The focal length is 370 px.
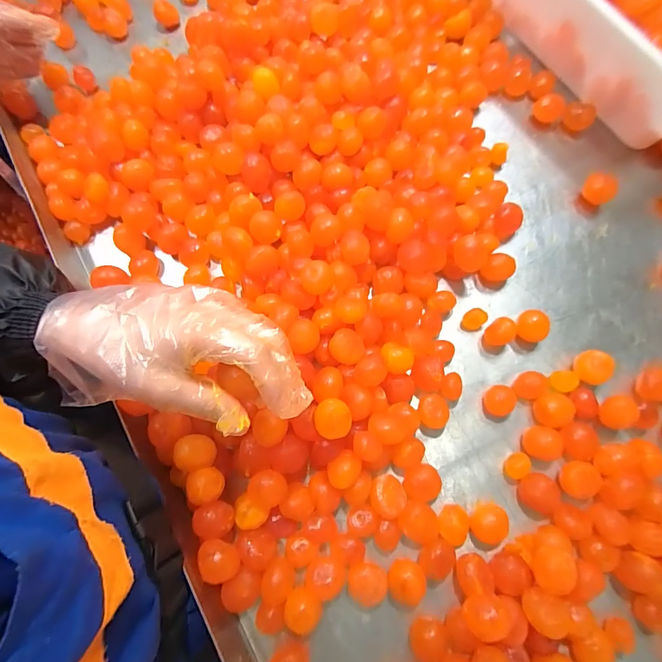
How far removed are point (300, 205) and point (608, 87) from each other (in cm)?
37.7

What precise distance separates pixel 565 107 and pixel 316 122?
282 millimetres

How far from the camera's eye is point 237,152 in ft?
1.265

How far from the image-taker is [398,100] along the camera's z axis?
42.8 cm

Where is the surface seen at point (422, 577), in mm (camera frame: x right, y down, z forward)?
(75, 203, 308)

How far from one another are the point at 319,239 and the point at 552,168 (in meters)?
0.290

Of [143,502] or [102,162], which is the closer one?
[143,502]

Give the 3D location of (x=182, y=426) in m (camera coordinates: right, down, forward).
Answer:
(-0.127, 0.081, 0.320)

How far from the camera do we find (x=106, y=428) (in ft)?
1.026

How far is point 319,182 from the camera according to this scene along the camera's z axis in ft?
1.290

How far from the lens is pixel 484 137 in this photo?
0.433 metres

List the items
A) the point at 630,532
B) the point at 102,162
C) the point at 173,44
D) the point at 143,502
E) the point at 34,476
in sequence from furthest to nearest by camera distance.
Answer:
the point at 173,44 → the point at 102,162 → the point at 630,532 → the point at 143,502 → the point at 34,476

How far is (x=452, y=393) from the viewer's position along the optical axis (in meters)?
0.350

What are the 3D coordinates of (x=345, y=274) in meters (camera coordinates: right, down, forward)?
(0.014, -0.053, 0.356)

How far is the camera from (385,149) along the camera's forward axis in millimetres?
413

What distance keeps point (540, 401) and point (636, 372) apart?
0.353 feet

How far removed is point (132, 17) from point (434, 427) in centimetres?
65.1

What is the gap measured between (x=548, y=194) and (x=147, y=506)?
49.5 centimetres

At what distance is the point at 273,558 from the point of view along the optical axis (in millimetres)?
312

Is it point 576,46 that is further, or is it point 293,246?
point 576,46

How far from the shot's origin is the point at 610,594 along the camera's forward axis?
0.322 meters

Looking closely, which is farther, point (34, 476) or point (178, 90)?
point (178, 90)

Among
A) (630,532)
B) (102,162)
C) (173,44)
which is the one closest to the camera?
(630,532)
